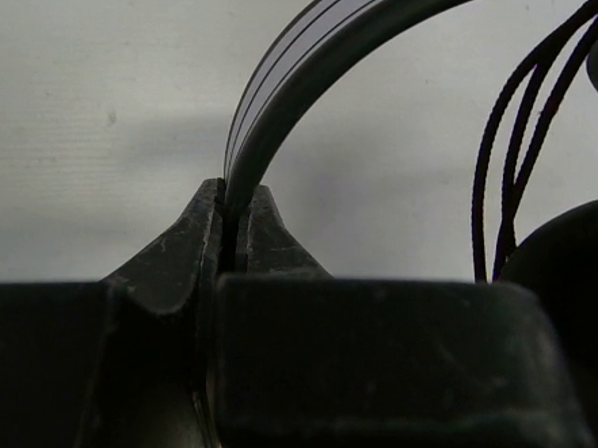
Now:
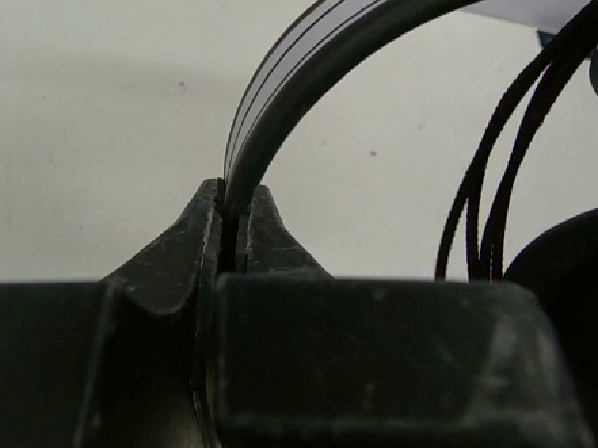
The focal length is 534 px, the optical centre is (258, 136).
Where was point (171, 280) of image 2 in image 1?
on the gripper
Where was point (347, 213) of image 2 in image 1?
hidden
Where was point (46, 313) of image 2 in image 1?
on the gripper
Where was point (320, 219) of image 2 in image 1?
hidden
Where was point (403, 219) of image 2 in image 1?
[463, 20]
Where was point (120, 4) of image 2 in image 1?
out of view
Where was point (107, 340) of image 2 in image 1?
on the gripper
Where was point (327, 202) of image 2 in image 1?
out of view
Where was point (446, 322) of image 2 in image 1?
on the gripper
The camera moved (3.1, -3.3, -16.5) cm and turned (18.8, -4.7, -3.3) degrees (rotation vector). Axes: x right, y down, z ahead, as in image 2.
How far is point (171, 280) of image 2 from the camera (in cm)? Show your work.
In image 1: it moves with the camera, so can't triangulate
Depth ≈ 8.2 cm
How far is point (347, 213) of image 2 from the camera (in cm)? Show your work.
In image 1: hidden, so can't triangulate
Depth ≈ 51.3 cm
